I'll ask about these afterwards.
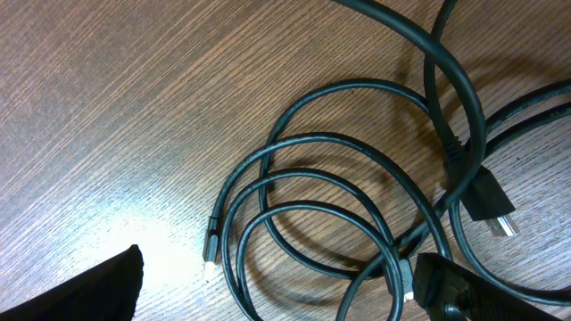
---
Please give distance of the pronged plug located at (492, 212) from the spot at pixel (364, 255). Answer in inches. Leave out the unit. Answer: 3.2
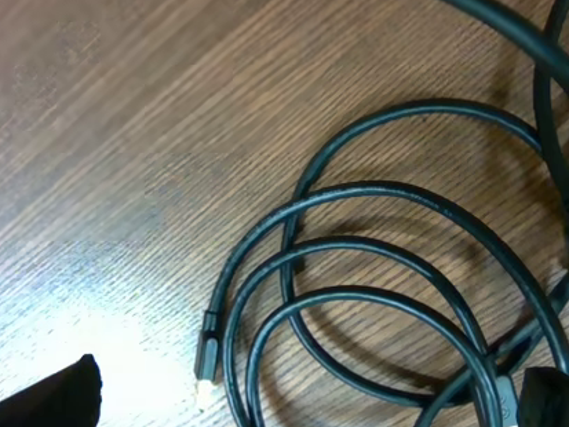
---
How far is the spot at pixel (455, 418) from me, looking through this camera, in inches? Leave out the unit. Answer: 7.2
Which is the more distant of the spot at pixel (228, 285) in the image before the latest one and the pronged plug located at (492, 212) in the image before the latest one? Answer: spot at pixel (228, 285) in the image before the latest one
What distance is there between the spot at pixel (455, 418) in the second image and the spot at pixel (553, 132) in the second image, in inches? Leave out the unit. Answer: 4.8
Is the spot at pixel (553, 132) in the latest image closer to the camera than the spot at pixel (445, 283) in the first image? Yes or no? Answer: No
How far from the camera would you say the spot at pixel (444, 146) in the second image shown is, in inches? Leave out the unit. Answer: 6.9
